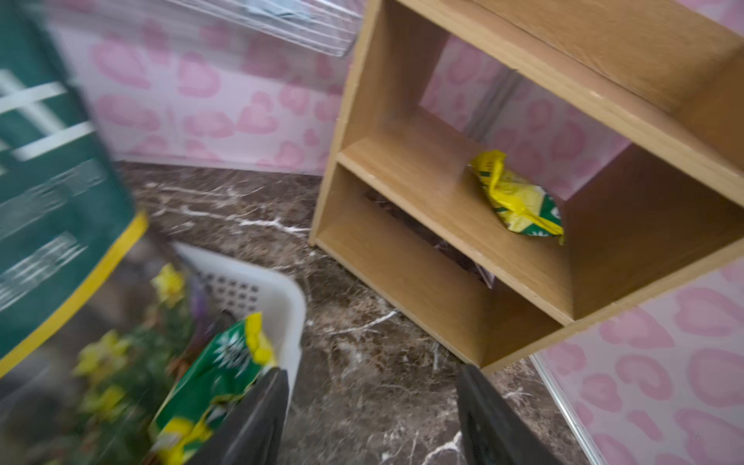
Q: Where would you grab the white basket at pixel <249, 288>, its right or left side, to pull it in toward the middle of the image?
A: right
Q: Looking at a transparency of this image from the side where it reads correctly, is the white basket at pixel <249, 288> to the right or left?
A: left
